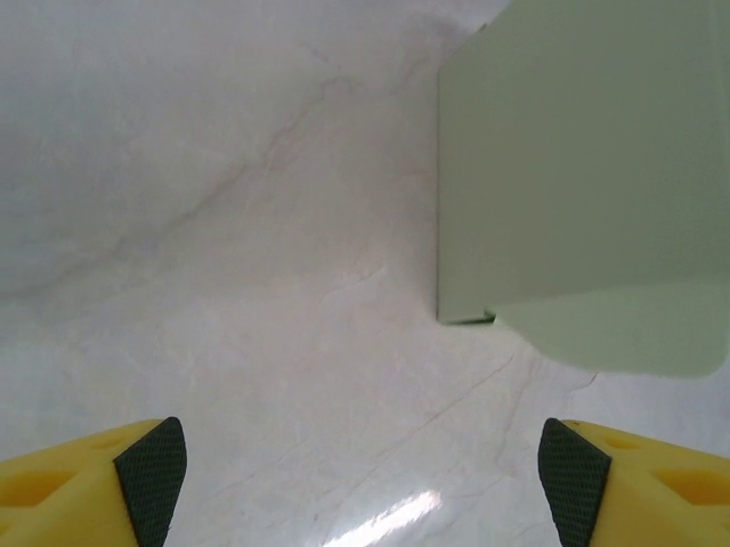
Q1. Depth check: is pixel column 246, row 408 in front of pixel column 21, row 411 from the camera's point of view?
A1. nope

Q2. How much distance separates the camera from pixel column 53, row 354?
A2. about 15.9 cm

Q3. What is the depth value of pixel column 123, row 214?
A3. about 17.6 cm

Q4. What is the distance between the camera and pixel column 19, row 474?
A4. about 6.8 cm

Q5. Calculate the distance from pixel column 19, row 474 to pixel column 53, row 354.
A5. about 10.8 cm

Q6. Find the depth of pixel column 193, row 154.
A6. about 19.2 cm

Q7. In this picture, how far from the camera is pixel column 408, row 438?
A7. about 22.0 cm

